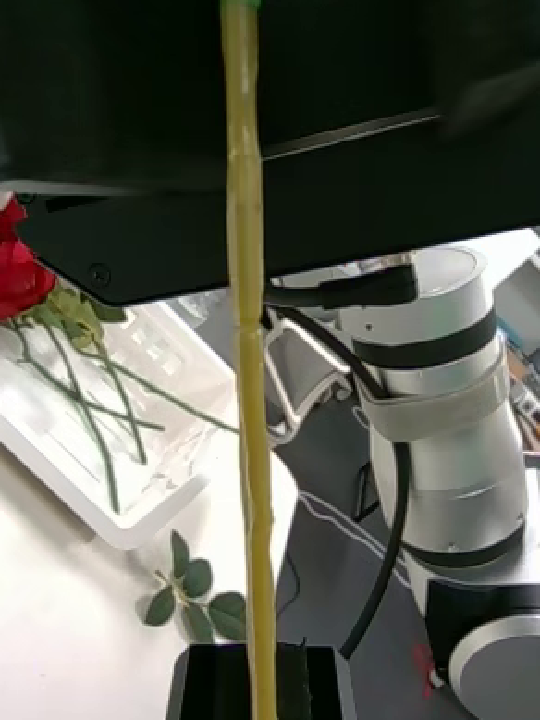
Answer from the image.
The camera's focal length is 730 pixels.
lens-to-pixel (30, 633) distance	53.8 centimetres
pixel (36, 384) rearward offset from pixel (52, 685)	20.7 centimetres
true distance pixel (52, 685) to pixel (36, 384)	30.2 centimetres
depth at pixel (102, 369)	85.0 centimetres
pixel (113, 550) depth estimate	66.9 centimetres
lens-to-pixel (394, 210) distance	11.4 centimetres
